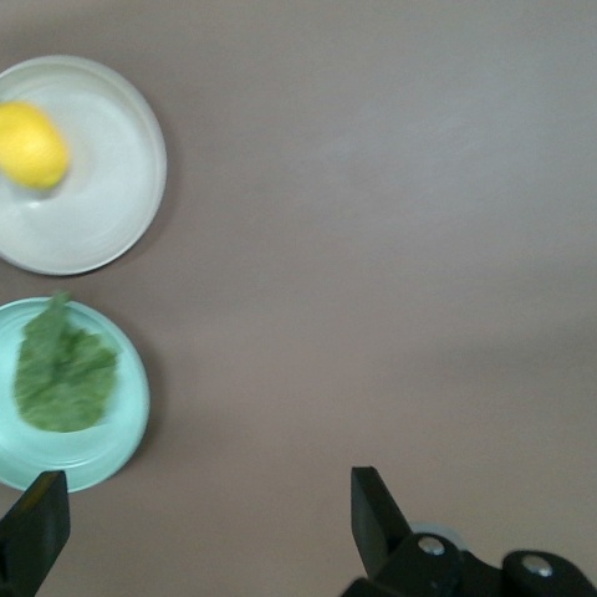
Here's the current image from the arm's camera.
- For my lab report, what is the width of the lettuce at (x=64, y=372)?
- Approx. 94 mm.
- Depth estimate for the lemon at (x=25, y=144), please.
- Approx. 403 mm.
